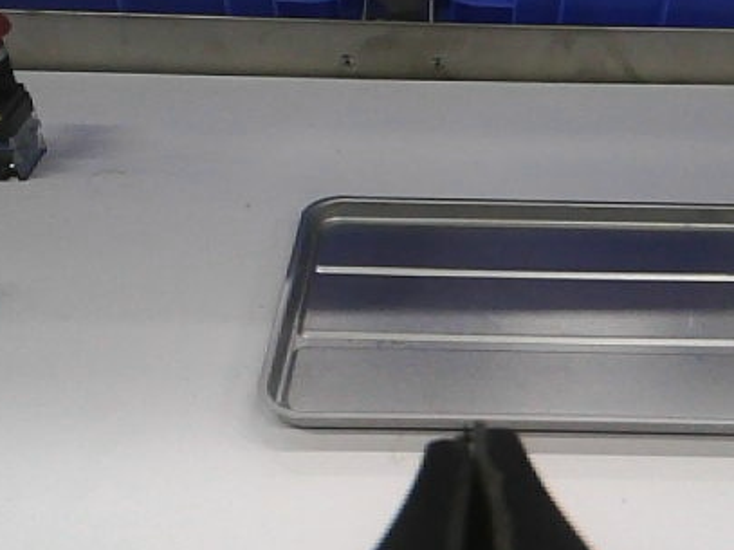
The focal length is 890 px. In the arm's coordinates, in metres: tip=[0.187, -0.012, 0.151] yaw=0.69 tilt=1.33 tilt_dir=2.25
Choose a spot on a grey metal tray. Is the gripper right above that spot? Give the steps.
Grey metal tray: at (554, 316)
Where the gripper would land: below the picture
Gap right in the picture ≈ 0.037 m
Gap up in the picture ≈ 0.218 m
Picture right, in the arm's axes = (cos(yaw), sin(yaw)) = (cos(0.69), sin(0.69)) = (0.771, 0.637)
Picture up, in the arm's axes = (-sin(yaw), cos(yaw)) = (-0.637, 0.771)
Move = gap right × picture right + gap up × picture up = 0.037 × (0.771, 0.637) + 0.218 × (-0.637, 0.771) = (-0.110, 0.192) m
Target = tip + move = (0.187, -0.012) + (-0.110, 0.192) = (0.077, 0.180) m
Length of the move = √((-0.110)² + 0.192²) = 0.221 m
Lined up (within 0.02 m)? 0.221 ≥ 0.02, so no
